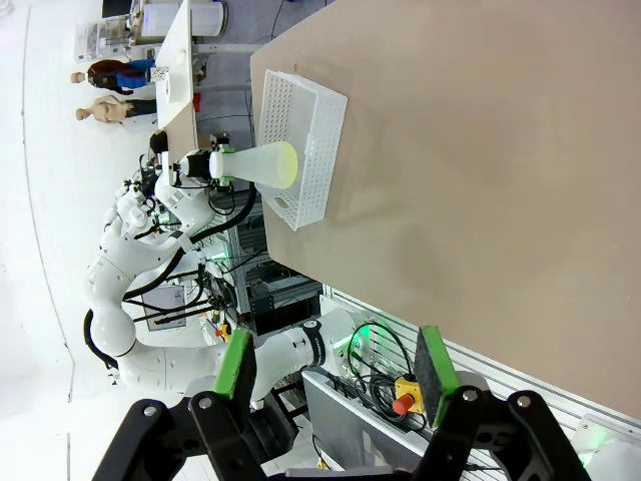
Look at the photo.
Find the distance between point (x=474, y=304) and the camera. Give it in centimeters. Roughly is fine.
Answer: Around 49 centimeters.
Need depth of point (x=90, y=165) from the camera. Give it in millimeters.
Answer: Approximately 3867 millimeters.
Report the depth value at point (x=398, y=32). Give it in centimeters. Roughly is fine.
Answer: Somewhere near 49 centimeters.
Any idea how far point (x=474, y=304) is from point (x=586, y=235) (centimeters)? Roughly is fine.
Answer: About 20 centimeters.
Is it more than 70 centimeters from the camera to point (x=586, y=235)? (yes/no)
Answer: No.
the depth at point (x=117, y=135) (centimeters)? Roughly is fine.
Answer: Estimated at 400 centimeters.
